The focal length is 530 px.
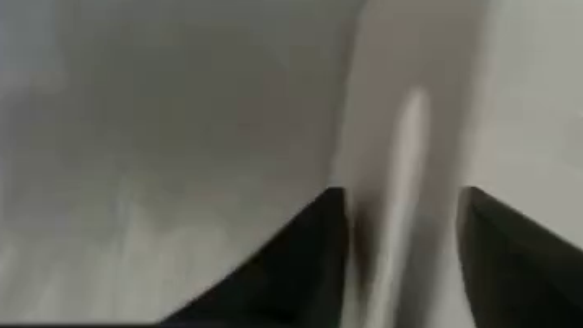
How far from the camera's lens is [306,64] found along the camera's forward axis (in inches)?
5.34

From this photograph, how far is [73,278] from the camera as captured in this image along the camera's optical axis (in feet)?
0.45

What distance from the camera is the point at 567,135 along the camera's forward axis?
147mm

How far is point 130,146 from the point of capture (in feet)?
0.44

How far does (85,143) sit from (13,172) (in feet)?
0.05

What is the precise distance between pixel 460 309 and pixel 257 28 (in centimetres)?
9.8

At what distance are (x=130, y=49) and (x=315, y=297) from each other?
8.6cm

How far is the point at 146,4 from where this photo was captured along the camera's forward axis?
0.421 ft

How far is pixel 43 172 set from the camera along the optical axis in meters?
0.13

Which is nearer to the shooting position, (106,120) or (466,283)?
(466,283)

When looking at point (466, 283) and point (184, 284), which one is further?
point (184, 284)

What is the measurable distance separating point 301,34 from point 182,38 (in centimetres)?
2.9

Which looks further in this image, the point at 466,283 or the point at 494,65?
the point at 494,65

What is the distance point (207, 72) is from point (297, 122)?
2.6 centimetres

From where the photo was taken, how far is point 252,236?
0.14 meters

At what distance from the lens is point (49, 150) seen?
131 mm

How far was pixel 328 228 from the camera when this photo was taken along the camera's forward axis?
8.5 cm

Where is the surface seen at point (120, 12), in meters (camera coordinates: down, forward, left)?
(-0.036, 0.128, 0.039)

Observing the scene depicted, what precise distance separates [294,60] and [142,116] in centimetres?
3.9

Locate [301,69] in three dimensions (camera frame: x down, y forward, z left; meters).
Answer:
(-0.025, 0.136, -0.003)

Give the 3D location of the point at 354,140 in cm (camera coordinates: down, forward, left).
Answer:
(-0.6, 13.3, -1.6)
